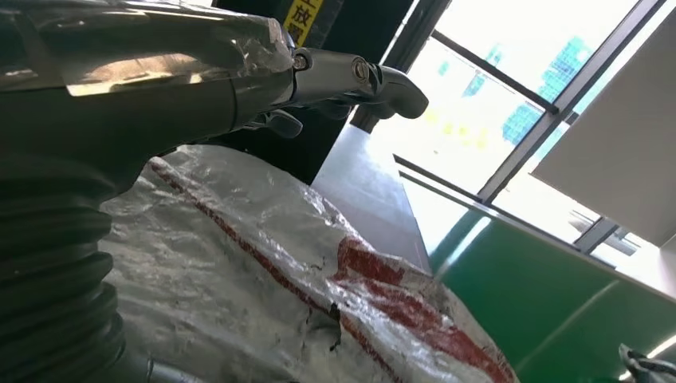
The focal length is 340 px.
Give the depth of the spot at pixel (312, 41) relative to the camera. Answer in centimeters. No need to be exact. Approx. 30 cm
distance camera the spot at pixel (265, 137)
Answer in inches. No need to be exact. Approx. 14 in
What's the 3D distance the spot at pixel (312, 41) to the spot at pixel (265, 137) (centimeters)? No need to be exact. Approx. 10 cm
